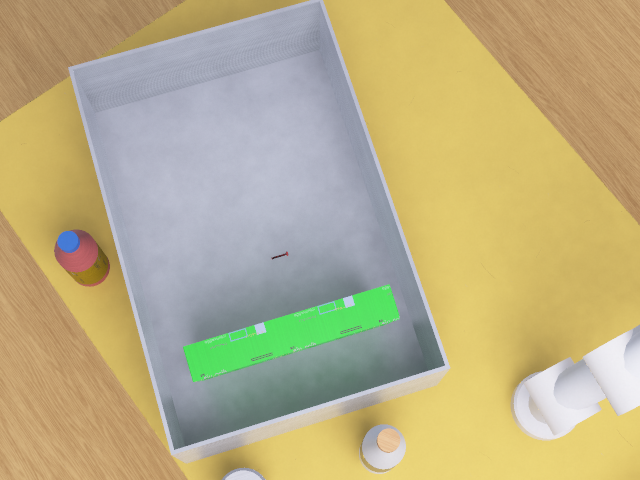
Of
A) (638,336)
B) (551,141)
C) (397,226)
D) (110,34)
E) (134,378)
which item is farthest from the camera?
(110,34)

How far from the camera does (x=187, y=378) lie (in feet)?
5.258

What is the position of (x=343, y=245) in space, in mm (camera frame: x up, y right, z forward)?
(-9, 38, 1662)

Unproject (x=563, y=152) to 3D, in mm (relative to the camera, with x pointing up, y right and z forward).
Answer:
(144, 401, 1711)

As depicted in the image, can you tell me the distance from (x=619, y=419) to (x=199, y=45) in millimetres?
866

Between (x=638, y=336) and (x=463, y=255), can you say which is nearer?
(x=638, y=336)

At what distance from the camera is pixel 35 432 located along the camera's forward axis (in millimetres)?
2441

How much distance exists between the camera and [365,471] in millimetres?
1568

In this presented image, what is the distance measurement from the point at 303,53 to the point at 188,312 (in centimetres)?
47.9

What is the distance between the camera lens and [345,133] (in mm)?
1715

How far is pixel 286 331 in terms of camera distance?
1.414 metres

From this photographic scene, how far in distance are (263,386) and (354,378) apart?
0.462 ft

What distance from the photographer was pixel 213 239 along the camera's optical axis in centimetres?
166.4

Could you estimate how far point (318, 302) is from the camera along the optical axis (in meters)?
1.637

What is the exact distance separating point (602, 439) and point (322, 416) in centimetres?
43.2

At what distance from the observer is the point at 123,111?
172.4cm

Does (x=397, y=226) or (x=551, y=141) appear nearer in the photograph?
(x=397, y=226)
